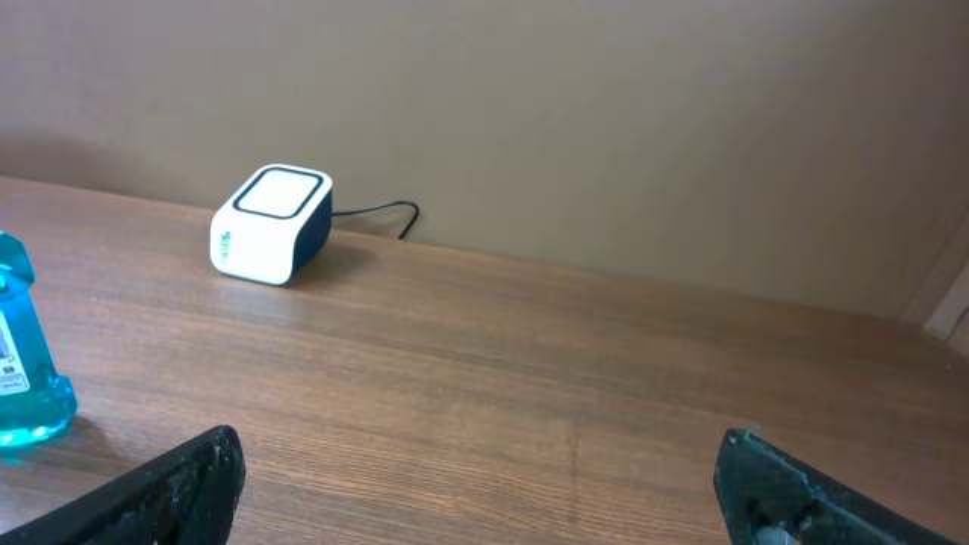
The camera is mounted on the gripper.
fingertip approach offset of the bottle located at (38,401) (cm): 15.1
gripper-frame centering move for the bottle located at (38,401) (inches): left: 10.1 / down: 4.5
